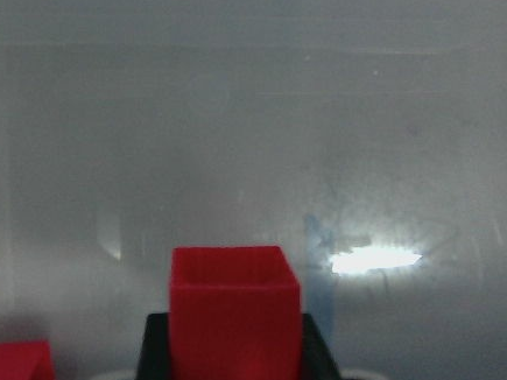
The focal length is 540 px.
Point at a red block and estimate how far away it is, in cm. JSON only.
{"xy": [234, 305], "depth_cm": 12.8}
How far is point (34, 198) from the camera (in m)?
0.219
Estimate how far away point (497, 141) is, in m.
0.217
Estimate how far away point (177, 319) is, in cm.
12.9
